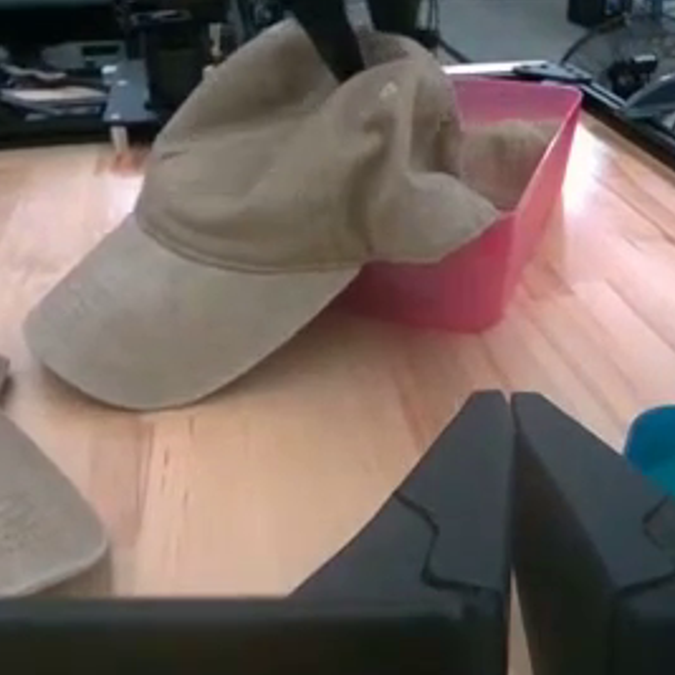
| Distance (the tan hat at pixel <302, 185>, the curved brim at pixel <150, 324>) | 9.7 centimeters |
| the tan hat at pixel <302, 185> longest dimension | 23.1 centimeters |
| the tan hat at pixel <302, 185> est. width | 12.0 centimeters |
